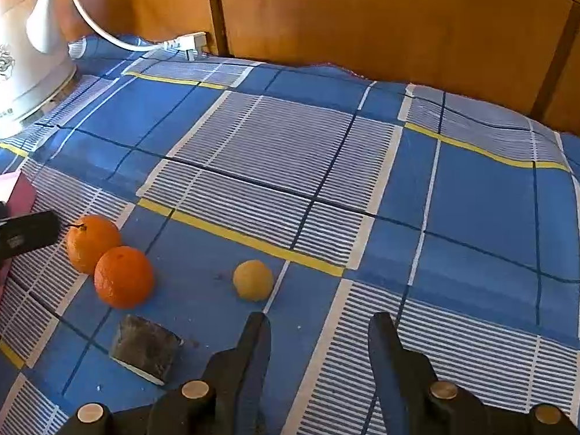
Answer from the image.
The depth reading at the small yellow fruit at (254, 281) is 0.202 m.
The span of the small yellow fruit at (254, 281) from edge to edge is 0.023 m.
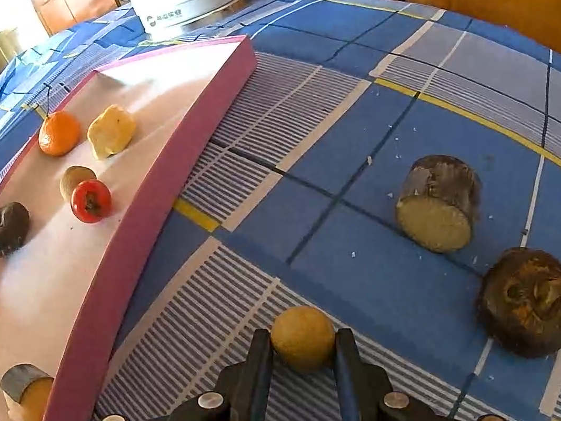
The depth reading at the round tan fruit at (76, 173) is 0.163 m.
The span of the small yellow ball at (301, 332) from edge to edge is 0.024 m.
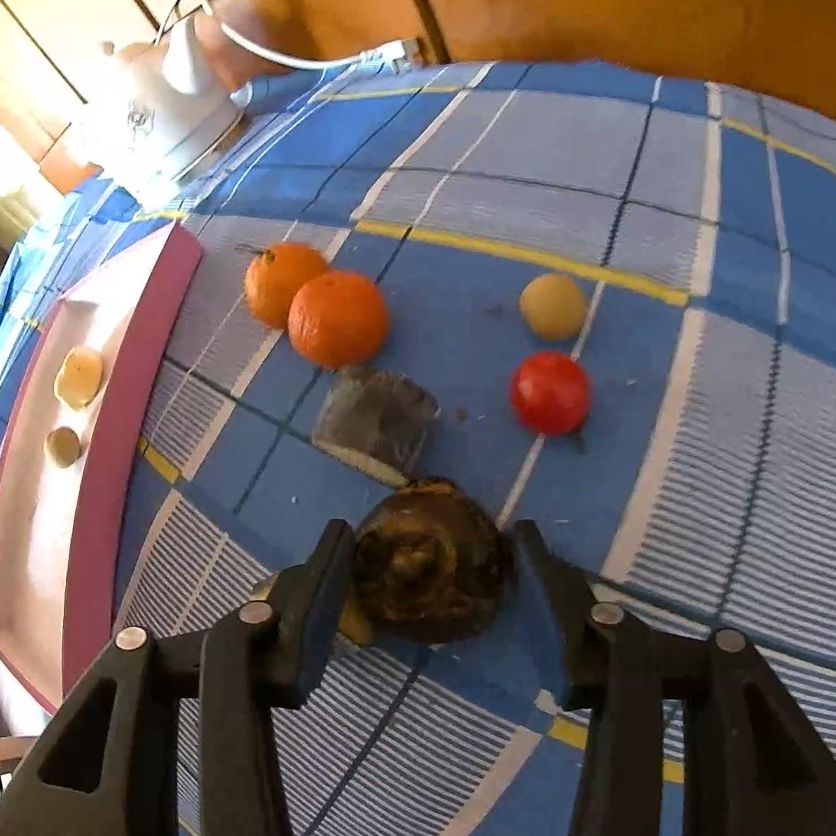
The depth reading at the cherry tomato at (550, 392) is 0.127 m.
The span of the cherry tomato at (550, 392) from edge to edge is 0.026 m.
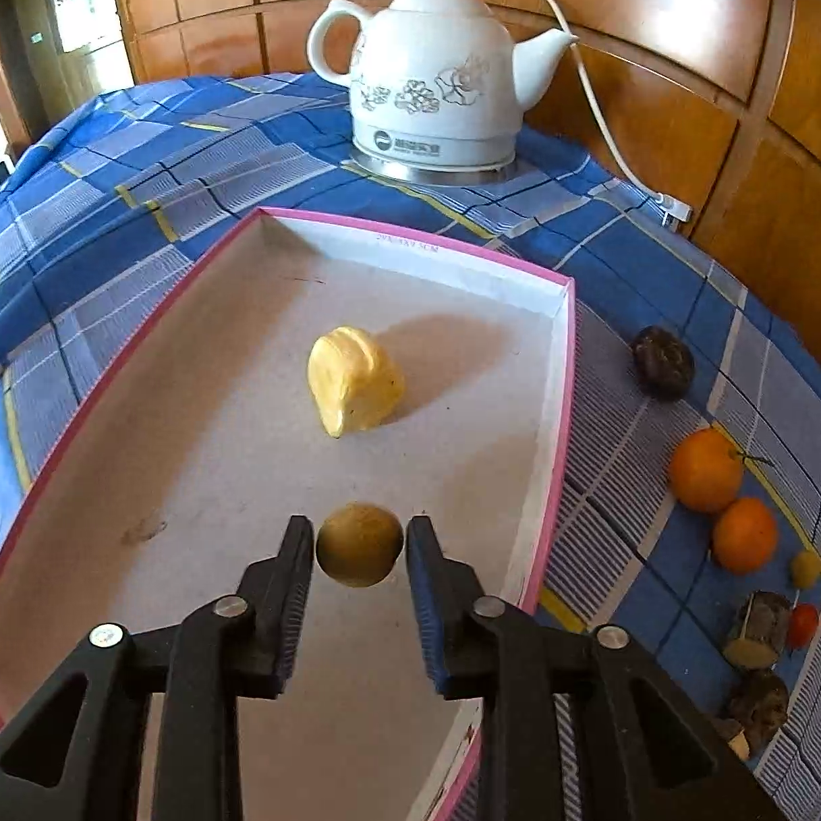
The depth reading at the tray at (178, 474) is 0.167 m.
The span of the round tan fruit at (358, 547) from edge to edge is 0.023 m.
